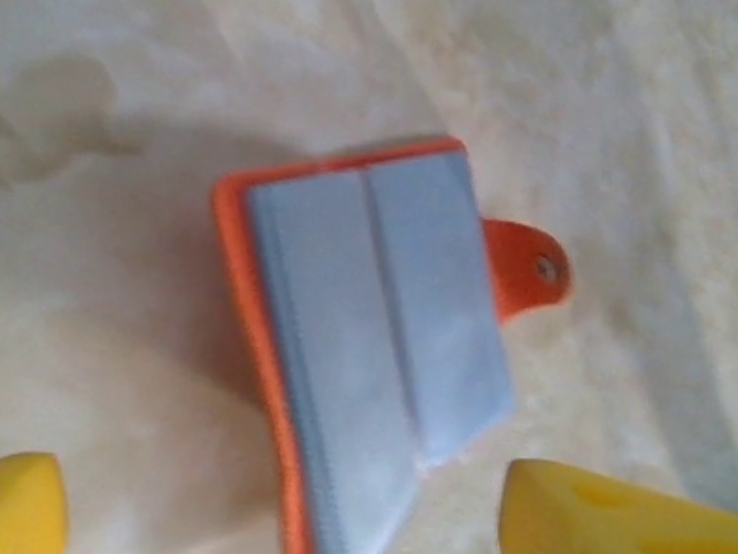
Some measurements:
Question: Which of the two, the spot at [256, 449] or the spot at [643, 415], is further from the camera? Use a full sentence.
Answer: Between the spot at [256, 449] and the spot at [643, 415], the more distant from the lens is the spot at [643, 415].

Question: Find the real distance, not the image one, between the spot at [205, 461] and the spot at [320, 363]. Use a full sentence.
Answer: In the real scene, the spot at [205, 461] and the spot at [320, 363] are separated by 1.7 in, point to point.

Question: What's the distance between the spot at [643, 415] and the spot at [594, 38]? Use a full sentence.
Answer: The actual distance between the spot at [643, 415] and the spot at [594, 38] is close to 7.1 in.

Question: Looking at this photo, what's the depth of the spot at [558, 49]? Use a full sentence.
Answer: Seen from the camera, the spot at [558, 49] lies at a depth of 13.1 in.

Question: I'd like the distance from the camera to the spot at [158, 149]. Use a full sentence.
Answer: The distance from the camera to the spot at [158, 149] is 7.1 in.

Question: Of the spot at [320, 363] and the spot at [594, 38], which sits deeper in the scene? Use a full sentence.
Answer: Between the spot at [320, 363] and the spot at [594, 38], the object deeper in the scene is the spot at [594, 38].

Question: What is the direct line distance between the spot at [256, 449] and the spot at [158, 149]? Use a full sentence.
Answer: The real-world distance between the spot at [256, 449] and the spot at [158, 149] is approximately 3.3 in.

